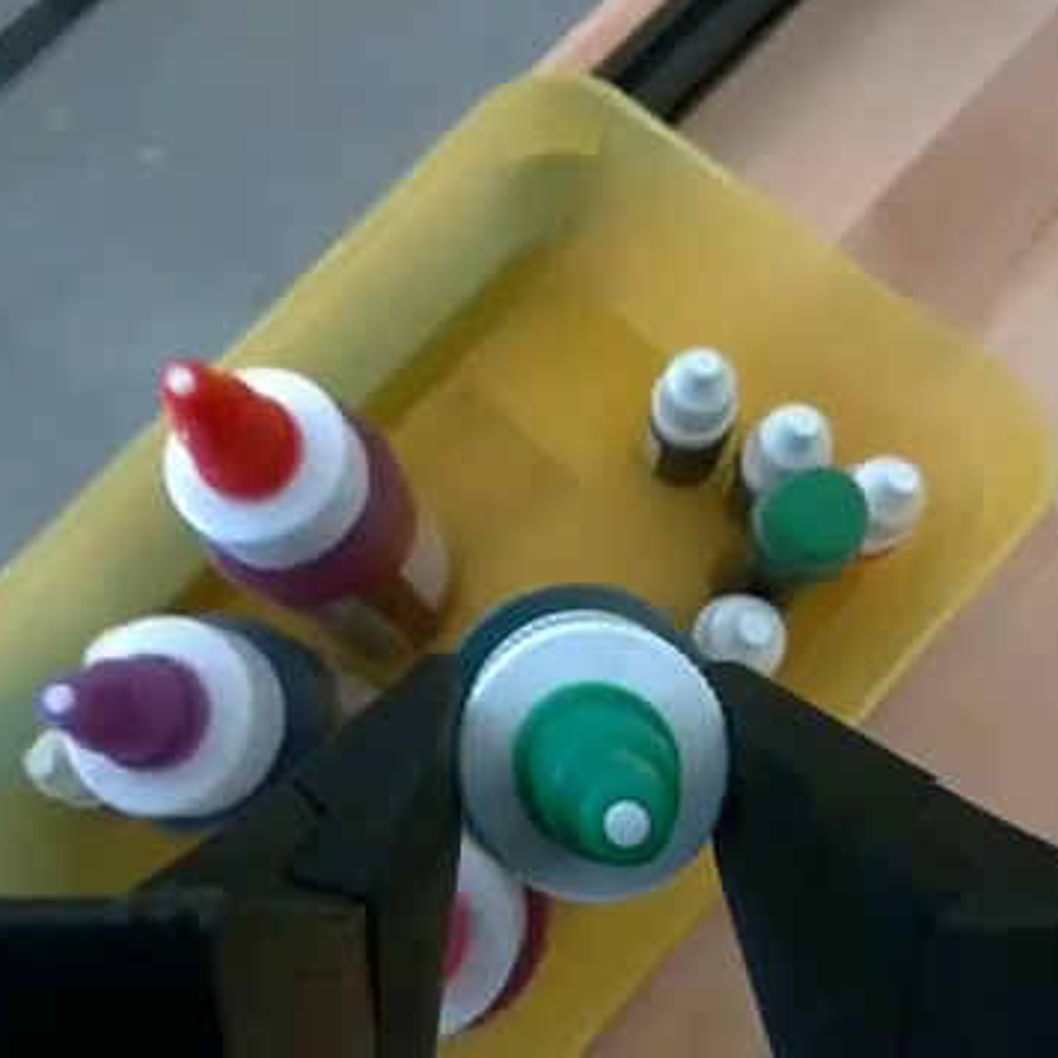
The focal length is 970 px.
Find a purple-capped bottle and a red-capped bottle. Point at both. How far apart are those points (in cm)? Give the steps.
Purple-capped bottle: pixel (156, 717), depth ≈ 12.1 cm
Red-capped bottle: pixel (277, 476), depth ≈ 13.4 cm
Offset in the image plane ≈ 3.3 cm
Depth offset = 13.4 - 12.1 = 1.3 cm
Total distance = √(offset in the image plane² + depth offset²) = √(3.3² + 1.3²) = 3.5 cm
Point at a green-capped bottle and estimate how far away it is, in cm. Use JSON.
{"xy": [592, 744], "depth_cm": 8.4}
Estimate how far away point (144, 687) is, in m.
0.119
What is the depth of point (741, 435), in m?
0.229
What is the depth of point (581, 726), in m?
0.086
